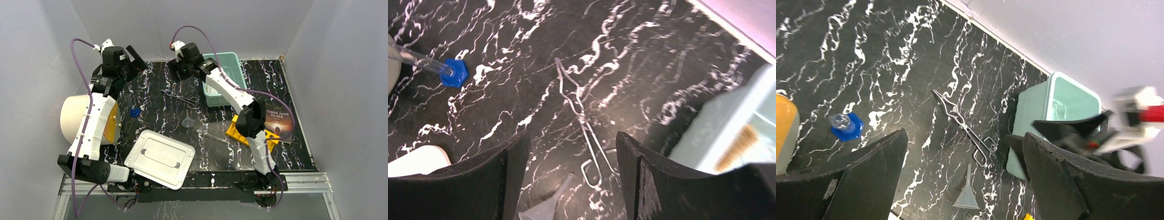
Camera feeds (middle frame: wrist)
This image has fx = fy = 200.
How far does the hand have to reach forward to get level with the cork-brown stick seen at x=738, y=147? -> 3 inches
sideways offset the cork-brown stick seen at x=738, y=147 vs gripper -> 10 inches to the right
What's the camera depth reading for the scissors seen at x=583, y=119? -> 14 inches
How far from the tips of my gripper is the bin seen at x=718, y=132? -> 6 inches
